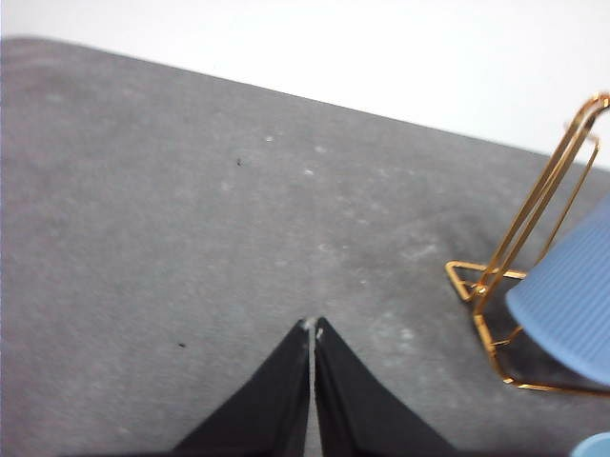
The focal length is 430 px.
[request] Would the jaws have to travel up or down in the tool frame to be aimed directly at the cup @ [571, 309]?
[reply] down
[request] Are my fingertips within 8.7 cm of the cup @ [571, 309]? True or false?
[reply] false
